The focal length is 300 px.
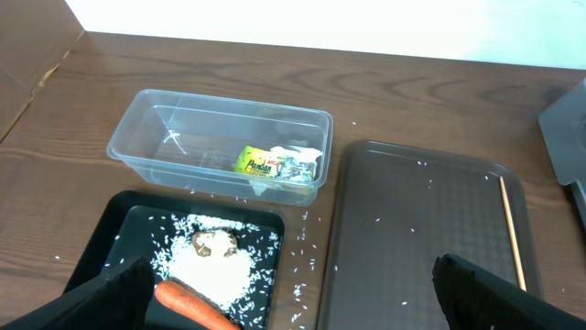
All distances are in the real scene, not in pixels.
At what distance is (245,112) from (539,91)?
613 mm

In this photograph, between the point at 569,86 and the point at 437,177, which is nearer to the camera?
the point at 437,177

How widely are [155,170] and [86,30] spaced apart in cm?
50.9

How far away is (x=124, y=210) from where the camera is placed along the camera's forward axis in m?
0.469

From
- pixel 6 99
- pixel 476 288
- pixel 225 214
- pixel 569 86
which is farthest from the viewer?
pixel 569 86

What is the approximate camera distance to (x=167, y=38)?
69.1cm

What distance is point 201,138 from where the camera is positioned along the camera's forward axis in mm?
546

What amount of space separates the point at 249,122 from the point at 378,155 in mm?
235

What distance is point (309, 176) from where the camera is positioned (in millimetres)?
480

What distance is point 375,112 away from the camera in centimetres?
58.6

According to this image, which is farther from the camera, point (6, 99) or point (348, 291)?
point (6, 99)

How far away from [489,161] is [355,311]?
355mm

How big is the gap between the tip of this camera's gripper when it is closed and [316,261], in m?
0.366

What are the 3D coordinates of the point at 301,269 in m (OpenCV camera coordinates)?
(0.009, 0.153, 0.438)

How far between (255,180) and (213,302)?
17.8 centimetres

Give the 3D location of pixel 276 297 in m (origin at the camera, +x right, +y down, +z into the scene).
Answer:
(-0.026, 0.186, 0.418)

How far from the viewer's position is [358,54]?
2.193ft

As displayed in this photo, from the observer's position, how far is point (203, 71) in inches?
25.12

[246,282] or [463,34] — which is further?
[463,34]

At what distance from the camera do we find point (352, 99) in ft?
1.974

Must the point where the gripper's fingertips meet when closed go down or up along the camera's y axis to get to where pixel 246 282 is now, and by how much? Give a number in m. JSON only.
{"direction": "down", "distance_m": 0.134}

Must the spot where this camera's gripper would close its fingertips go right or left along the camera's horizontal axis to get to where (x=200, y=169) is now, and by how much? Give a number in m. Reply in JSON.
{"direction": "left", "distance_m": 0.129}

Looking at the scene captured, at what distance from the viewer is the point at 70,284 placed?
38.9 centimetres

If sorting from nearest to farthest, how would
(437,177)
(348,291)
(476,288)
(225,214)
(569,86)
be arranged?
(476,288)
(348,291)
(225,214)
(437,177)
(569,86)

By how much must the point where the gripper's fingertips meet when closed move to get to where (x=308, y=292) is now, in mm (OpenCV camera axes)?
(19, 147, 326)

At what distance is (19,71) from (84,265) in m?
0.433

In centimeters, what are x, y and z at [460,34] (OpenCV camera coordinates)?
(34.1, -27.0, 61.0)
